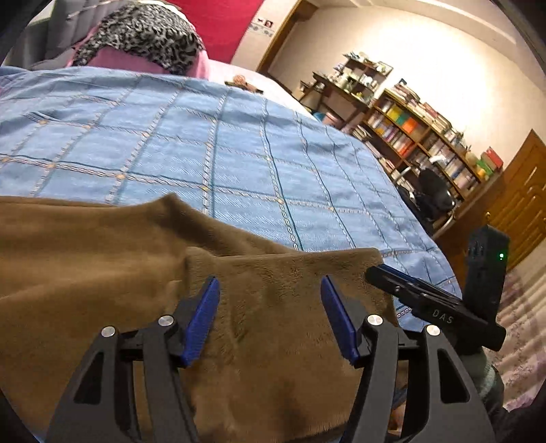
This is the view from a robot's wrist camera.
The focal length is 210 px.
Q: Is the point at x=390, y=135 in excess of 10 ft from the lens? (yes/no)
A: No.
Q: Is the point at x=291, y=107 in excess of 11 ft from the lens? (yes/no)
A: No.
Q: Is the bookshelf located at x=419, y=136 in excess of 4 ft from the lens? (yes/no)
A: Yes.
